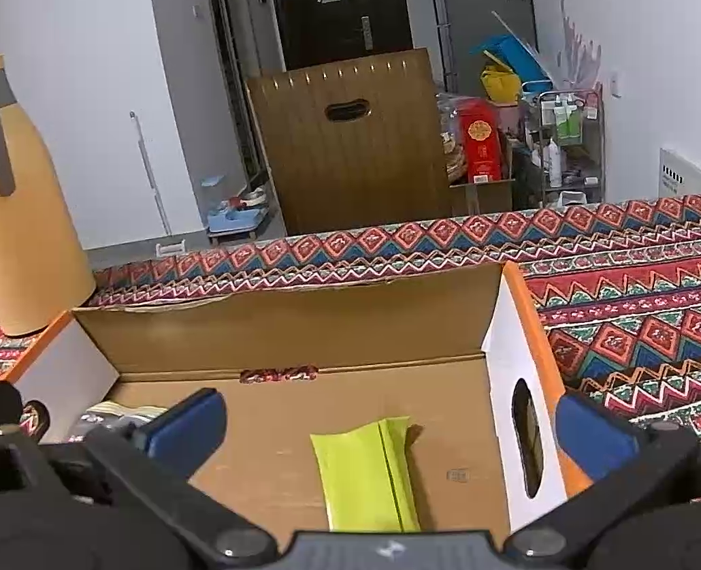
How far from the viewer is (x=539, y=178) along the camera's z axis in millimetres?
1802

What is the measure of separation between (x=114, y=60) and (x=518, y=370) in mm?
2825

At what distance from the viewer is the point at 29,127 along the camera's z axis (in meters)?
0.462

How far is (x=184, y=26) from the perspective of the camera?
257.7 cm

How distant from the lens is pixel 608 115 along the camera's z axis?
1592 mm

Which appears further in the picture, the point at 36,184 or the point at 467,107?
the point at 467,107

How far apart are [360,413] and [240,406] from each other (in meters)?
0.084

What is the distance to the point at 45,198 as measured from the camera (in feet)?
1.566

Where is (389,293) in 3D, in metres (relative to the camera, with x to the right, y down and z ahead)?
(0.024, 0.005, 0.307)

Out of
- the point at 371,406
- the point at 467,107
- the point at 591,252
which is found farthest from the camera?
the point at 467,107

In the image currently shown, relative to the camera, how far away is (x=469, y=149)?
1.670 metres

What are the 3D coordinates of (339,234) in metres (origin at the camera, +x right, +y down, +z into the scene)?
(-0.012, -0.054, 0.544)

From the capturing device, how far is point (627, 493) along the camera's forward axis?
0.063 metres

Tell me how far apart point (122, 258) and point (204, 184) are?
66.3 cm

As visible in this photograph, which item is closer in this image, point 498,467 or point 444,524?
point 444,524

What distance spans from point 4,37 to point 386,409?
10.934ft

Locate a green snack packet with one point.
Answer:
(368, 471)

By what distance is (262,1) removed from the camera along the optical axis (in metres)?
3.886
